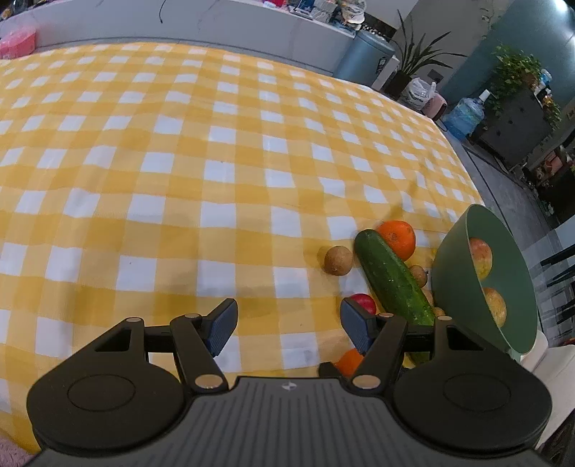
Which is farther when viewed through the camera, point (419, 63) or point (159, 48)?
point (419, 63)

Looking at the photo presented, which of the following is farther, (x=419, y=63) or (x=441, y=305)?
(x=419, y=63)

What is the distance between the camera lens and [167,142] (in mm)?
247

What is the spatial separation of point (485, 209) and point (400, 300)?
0.201m

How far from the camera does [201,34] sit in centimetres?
114.9

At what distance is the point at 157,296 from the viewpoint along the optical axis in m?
0.177

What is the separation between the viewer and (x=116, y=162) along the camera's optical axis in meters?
0.212

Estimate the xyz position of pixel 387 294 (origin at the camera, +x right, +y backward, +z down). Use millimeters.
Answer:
(90, -231, 50)

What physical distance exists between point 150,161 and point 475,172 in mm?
2338

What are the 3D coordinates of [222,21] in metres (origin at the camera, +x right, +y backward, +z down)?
(-0.373, -1.102, -1.229)

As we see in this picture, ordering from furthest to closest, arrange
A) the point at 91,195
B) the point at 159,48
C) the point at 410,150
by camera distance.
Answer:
the point at 410,150, the point at 159,48, the point at 91,195

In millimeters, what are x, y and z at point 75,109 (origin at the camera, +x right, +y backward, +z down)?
(-262, -220, -161)

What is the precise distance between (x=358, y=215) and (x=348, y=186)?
0.041 meters

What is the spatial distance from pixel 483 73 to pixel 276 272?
2.858m

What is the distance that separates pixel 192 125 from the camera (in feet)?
0.892

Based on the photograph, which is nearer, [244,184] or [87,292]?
[87,292]

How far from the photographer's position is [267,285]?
0.708ft

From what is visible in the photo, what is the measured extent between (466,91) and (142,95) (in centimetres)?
283.7

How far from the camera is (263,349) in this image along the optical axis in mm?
189

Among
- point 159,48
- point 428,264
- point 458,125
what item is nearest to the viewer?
point 428,264

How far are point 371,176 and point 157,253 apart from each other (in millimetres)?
279

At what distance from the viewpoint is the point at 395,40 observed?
4.949 ft

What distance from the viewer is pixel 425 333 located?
0.087 meters
